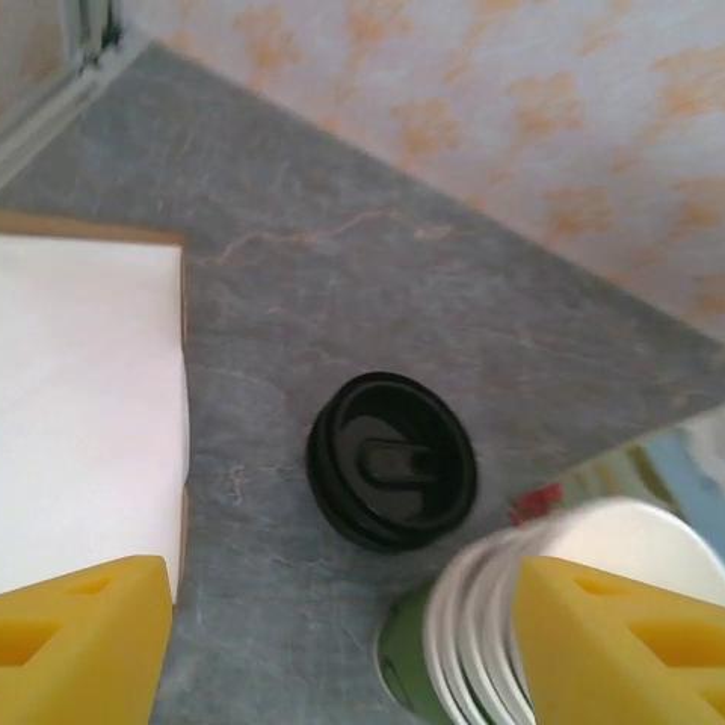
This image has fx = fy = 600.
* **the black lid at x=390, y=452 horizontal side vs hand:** Right
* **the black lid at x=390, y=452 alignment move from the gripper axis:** Right: 2.6 centimetres, then down: 10.8 centimetres
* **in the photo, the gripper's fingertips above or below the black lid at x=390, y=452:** Below
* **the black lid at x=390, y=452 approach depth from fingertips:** 19.5 centimetres
